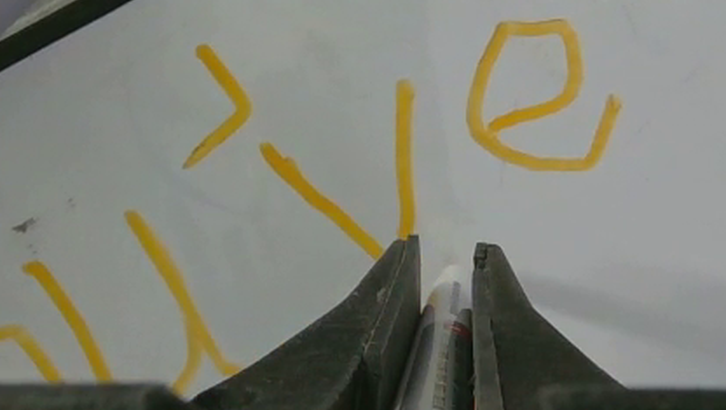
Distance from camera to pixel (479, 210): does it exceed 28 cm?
No

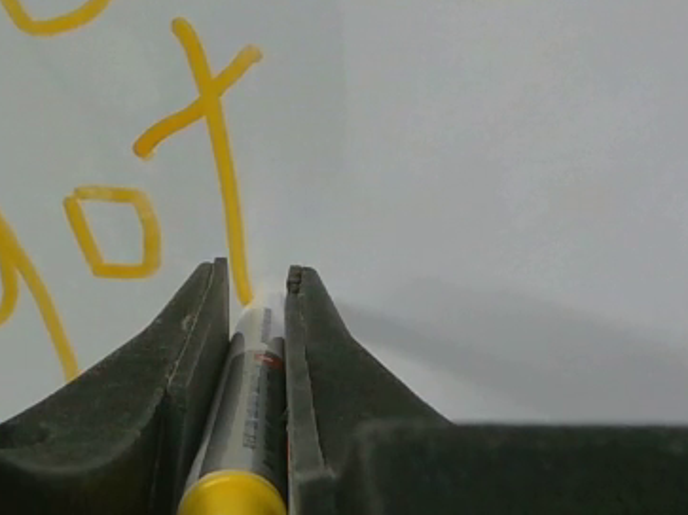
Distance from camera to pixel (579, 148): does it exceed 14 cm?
Yes

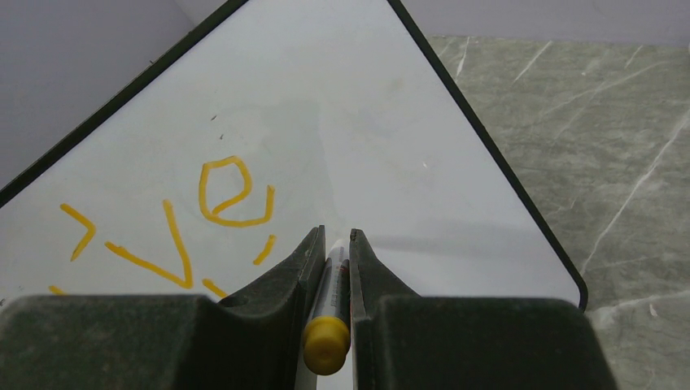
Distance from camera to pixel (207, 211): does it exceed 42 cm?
No

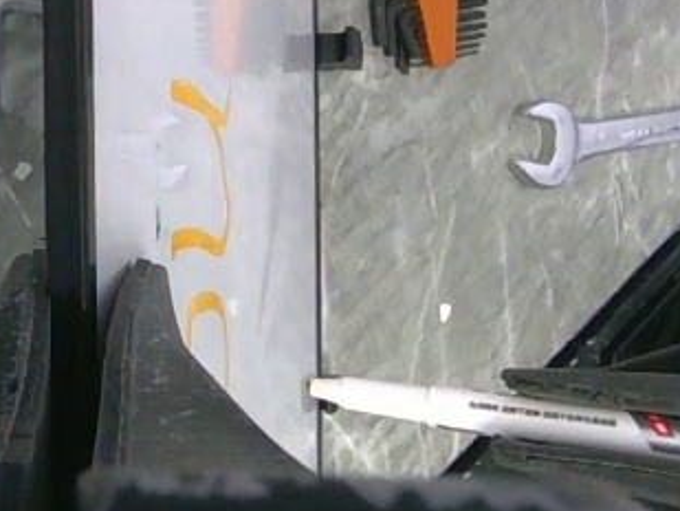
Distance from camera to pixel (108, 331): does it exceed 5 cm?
Yes

